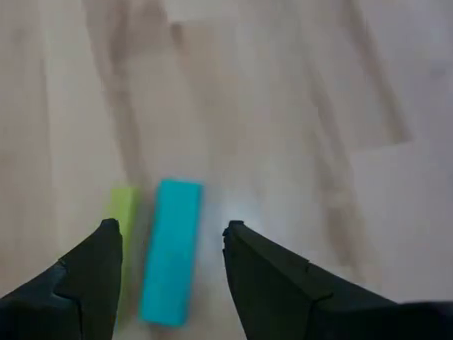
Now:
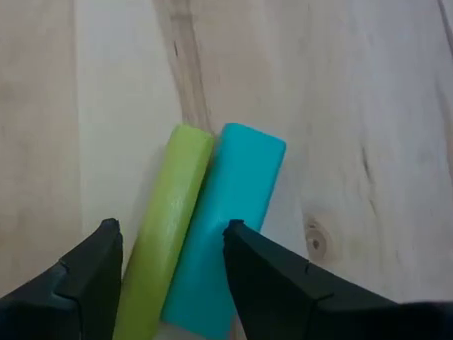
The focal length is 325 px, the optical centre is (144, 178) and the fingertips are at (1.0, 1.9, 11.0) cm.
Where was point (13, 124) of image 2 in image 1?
[9, 182]
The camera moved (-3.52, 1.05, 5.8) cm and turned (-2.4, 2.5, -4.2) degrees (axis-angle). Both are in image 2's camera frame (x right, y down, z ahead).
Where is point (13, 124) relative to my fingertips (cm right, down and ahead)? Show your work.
In image 1: (9, 182)
Lens distortion: small
Without the rotation = (9, 182) rotated by (2.4, -2.5, 4.2) degrees = (-8, 158)
Disparity in y = 158 - 124 = 34 px
Pixels from centre = 158 - 178 = -20 px
Depth = (focal length · move down - pixels from centre · move ahead) / disparity = (325 · 1.05 - (-20) · 5.8) / 34 = (341.25 - (-116)) / 34 = 457.25 / 34 = 13.4 cm
Right of the camera = (x - centre x) · depth / focal length = (13 - 144) · 13.4 / 325 = -5.4 cm
Down from the camera = (y - centre y) · depth / focal length = (124 - 178) · 13.4 / 325 = -2.2 cm
Offset = (right, down, depth) - fingertips = (-5.4, -2.2, 13.4) - (1.0, 1.9, 11.0) = (-6.4, -4.1, 2.4) cm
If I closed now, would that point be between the fingertips? no
